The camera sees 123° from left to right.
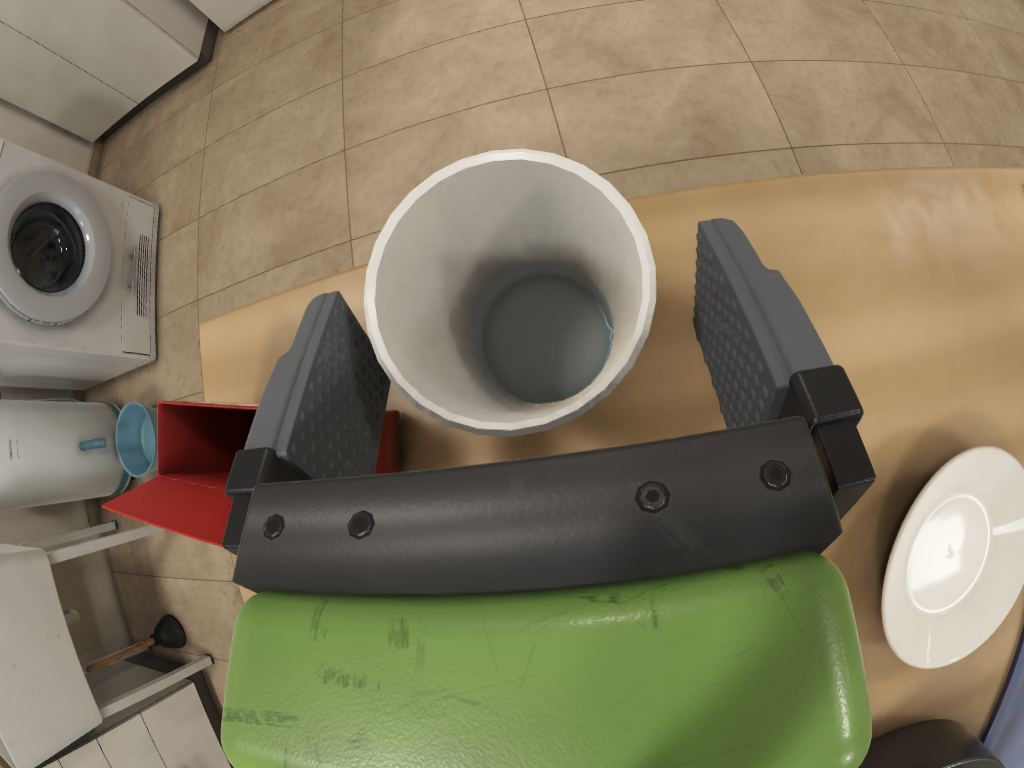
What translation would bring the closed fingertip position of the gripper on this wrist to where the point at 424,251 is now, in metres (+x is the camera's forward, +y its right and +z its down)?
(0.002, -0.028, -0.016)

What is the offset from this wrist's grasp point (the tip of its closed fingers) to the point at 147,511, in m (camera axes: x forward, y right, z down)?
(0.001, -0.132, 0.067)

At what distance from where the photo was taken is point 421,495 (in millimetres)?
70

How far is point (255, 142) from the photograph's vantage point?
1293 millimetres

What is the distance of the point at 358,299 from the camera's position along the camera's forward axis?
0.218 metres

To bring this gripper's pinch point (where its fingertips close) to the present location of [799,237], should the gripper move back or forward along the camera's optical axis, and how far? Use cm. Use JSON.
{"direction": "forward", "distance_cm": 5.2}

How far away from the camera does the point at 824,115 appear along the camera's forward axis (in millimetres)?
975

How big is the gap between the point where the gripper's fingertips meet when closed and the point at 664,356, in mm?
87

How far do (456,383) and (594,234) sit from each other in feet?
0.197

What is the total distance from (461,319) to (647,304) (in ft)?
0.288

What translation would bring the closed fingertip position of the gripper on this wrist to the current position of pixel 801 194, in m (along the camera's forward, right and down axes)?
(0.052, 0.131, -0.066)

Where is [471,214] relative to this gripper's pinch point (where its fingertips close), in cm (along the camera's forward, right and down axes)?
(0.3, -1.5, -2.8)

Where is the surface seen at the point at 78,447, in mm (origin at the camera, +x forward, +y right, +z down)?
(1070, -1378, 202)

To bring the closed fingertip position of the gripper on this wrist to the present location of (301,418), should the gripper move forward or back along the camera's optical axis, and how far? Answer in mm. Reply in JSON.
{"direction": "back", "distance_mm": 31}

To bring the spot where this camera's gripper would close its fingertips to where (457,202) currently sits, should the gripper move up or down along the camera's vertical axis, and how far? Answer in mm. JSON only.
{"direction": "up", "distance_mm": 28}

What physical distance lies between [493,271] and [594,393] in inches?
3.53

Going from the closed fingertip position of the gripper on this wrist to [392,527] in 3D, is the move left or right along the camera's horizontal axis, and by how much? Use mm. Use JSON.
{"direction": "left", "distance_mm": 21}

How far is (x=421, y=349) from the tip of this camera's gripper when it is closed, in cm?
3.2

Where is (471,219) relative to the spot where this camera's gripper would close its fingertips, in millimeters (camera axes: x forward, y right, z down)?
(6, -15, -27)

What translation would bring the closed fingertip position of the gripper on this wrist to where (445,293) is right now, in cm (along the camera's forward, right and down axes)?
(2.5, -2.5, -0.8)
